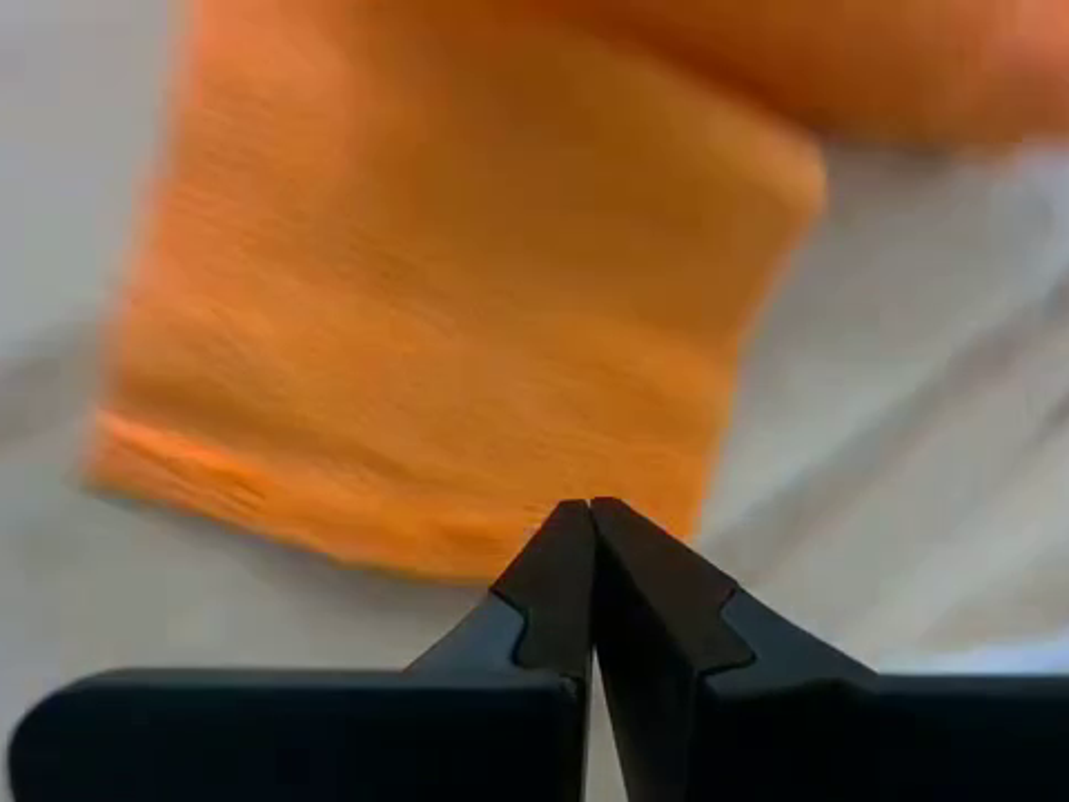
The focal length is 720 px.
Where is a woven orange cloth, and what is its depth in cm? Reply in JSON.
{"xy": [482, 219], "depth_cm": 10.5}
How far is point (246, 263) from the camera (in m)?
0.101
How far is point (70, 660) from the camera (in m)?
0.112
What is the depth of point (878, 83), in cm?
11.9
